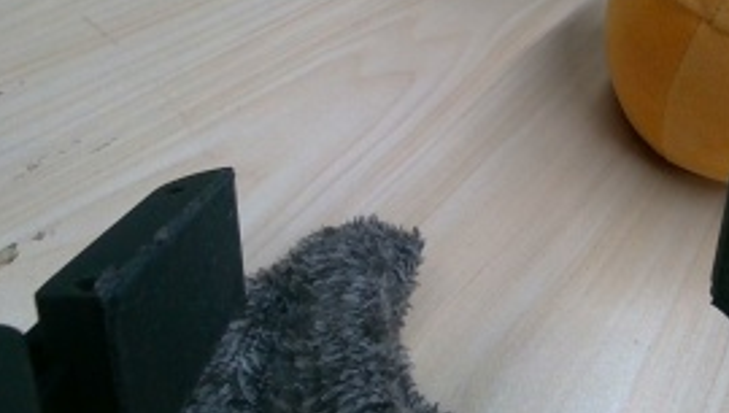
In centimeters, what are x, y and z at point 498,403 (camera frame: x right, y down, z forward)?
(3.8, 5.5, 16.6)

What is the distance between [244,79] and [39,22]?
0.08 m

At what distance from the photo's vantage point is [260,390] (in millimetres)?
136

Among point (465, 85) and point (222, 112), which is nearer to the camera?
point (222, 112)

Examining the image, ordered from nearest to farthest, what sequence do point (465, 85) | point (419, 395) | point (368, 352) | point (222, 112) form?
point (368, 352), point (419, 395), point (222, 112), point (465, 85)

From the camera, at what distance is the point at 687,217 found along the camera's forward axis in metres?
0.22

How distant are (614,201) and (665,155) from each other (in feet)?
0.09

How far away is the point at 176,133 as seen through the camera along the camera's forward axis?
204mm

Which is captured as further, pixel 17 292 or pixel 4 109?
pixel 4 109

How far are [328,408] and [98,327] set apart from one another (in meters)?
0.06

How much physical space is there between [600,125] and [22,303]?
21.1 centimetres

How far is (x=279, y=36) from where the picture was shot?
0.786 feet

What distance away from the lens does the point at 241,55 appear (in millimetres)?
229

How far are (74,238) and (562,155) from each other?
17.1cm

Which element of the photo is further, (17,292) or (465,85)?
(465,85)

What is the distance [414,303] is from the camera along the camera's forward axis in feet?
0.59

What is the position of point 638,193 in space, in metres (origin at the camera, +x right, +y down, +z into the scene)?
(0.107, -0.005, 0.220)

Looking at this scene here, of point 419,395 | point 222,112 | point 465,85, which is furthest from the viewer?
point 465,85

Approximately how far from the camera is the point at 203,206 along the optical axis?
8.3 centimetres

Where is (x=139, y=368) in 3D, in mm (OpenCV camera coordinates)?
(-25, 18, 70)

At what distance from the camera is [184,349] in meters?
0.08

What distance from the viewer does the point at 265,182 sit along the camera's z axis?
0.20m

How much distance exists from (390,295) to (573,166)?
0.354 feet
